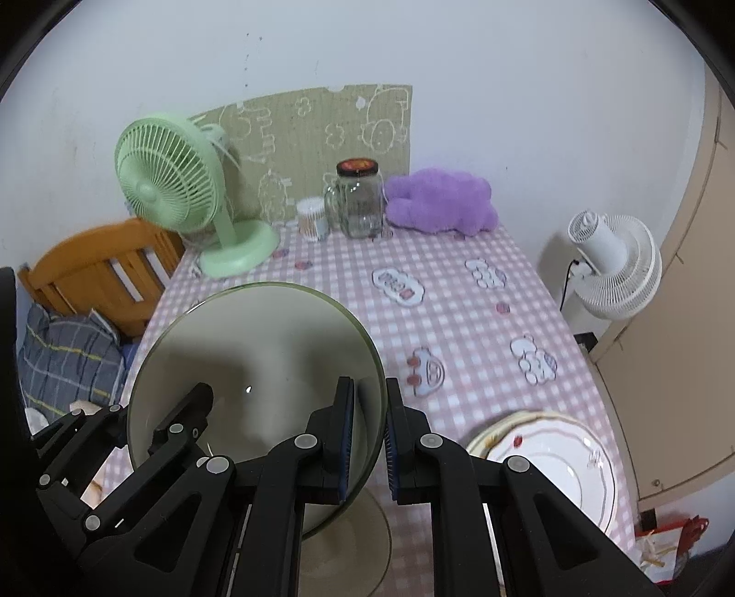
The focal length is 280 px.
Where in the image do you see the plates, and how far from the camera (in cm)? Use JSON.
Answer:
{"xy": [551, 459], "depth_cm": 22.1}

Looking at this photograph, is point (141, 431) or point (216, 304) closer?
point (141, 431)

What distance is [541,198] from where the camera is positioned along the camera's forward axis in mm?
570

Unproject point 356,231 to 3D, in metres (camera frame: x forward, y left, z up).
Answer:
(0.508, 0.016, 0.155)

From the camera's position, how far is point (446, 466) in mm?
66

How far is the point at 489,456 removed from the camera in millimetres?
215

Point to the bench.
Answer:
(115, 261)

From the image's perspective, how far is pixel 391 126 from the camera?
452mm

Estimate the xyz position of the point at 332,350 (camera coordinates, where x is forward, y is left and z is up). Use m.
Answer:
(0.140, 0.016, -0.018)

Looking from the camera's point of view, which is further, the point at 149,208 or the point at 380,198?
the point at 380,198

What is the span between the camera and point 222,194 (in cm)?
34.4

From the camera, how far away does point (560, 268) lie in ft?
2.47

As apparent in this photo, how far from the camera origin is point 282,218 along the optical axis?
586 mm

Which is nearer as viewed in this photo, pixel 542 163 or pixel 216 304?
pixel 216 304

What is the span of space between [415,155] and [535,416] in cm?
50.5

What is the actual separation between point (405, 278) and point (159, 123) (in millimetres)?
435

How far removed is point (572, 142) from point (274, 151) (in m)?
0.68

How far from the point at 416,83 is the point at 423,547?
2.223ft

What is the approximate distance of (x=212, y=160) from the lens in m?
0.29
